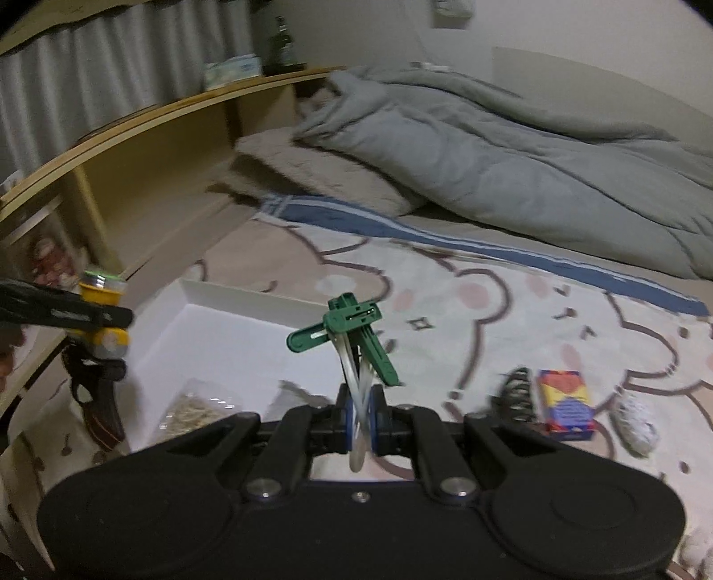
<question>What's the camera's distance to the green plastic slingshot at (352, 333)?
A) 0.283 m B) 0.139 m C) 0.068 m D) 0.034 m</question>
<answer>B) 0.139 m</answer>
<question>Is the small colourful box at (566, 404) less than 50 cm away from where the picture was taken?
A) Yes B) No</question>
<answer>A) Yes</answer>
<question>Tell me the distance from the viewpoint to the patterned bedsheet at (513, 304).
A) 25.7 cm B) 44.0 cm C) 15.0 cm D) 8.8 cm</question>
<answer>B) 44.0 cm</answer>
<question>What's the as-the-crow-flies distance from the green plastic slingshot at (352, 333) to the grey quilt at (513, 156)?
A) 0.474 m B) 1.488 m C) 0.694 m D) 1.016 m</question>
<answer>C) 0.694 m</answer>
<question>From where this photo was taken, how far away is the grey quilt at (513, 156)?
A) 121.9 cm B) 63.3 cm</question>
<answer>B) 63.3 cm</answer>
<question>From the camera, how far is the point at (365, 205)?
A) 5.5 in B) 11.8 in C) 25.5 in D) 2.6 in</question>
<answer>C) 25.5 in</answer>
